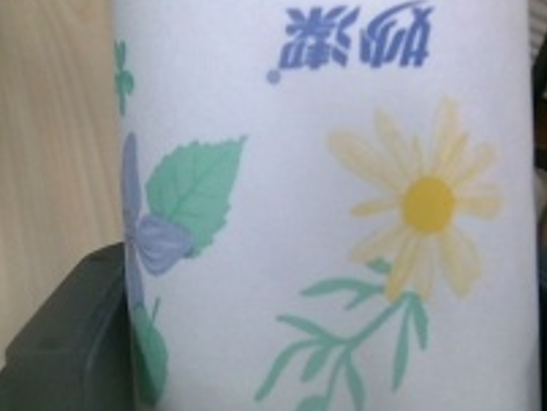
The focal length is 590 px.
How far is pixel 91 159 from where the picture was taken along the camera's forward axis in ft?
0.738

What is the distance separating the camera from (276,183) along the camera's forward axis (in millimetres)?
54

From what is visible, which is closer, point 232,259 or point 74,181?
point 232,259

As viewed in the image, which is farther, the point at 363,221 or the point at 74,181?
the point at 74,181

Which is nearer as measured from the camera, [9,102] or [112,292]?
[112,292]

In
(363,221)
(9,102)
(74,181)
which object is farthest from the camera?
(9,102)

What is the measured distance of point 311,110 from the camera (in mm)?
53

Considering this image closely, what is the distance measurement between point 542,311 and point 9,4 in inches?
10.88

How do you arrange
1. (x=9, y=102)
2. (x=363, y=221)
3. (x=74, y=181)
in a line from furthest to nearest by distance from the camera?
(x=9, y=102), (x=74, y=181), (x=363, y=221)

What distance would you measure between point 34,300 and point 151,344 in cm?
14.9

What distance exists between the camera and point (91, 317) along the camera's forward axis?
0.066 metres

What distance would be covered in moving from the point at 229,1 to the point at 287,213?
2.0cm

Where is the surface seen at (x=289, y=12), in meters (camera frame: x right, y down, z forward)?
(0.001, -0.017, 0.053)

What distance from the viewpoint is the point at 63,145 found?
0.230 metres

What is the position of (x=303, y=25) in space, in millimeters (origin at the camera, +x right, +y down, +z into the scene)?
(3, -16, 53)

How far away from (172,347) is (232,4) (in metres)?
0.034

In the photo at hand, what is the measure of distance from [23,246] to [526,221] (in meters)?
0.186

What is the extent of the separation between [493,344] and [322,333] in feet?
0.057

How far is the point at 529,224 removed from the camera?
2.41 inches

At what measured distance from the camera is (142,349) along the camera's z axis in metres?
0.065

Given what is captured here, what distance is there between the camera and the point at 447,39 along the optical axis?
0.054 m

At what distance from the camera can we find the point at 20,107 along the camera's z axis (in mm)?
242

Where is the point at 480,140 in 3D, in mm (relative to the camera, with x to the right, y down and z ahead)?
(19, -6, 55)
